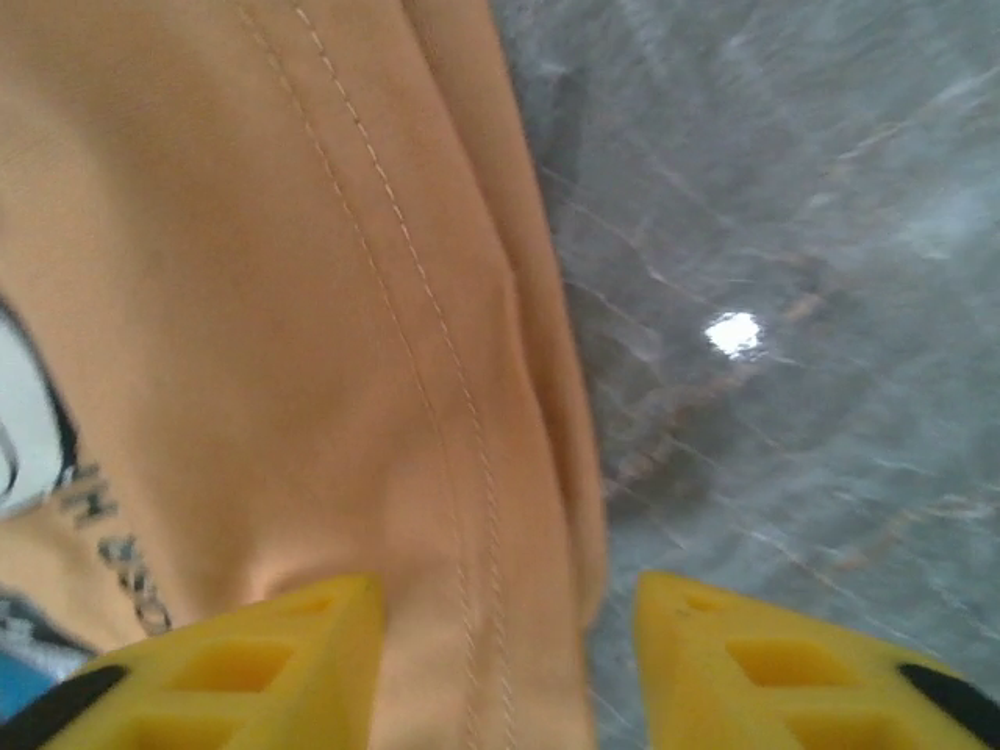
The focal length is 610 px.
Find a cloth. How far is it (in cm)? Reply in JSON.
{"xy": [278, 272], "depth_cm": 8.6}
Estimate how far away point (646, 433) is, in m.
0.100
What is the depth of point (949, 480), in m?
0.106
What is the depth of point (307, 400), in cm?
9.1
